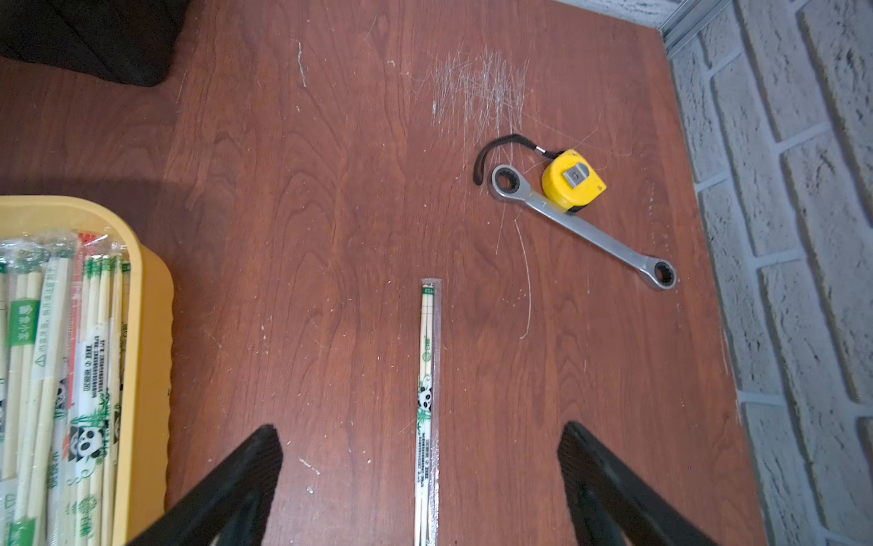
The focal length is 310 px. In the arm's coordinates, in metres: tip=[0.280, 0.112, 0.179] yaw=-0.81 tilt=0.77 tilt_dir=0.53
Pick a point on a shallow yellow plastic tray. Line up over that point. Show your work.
Shallow yellow plastic tray: pixel (137, 503)
Where the gripper would land: (381, 393)
Gap right in the picture ≈ -0.139 m
Gap up in the picture ≈ -0.052 m
Picture right, in the arm's axes = (cos(yaw), sin(yaw)) = (cos(-0.81), sin(-0.81)) = (0.689, -0.724)
Picture up, in the arm's axes = (-sin(yaw), cos(yaw)) = (0.724, 0.689)
Move = gap right × picture right + gap up × picture up = -0.139 × (0.689, -0.724) + (-0.052) × (0.724, 0.689) = (-0.133, 0.065) m
New position = tip + move = (0.280, 0.112) + (-0.133, 0.065) = (0.147, 0.177) m
Length of the move = √((-0.133)² + 0.065²) = 0.148 m
Lined up to begin with (within 0.02 m)? 0.148 ≥ 0.02, so no
